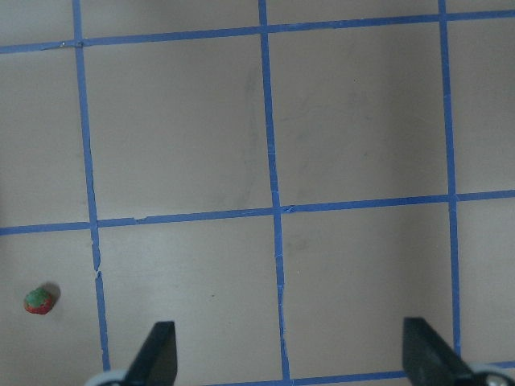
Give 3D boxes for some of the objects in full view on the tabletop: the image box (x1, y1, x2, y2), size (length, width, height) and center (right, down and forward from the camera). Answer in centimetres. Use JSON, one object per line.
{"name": "red strawberry", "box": [24, 288, 54, 314], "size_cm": [3.1, 2.7, 2.6], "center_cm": [-28.3, 14.2, 48.8]}

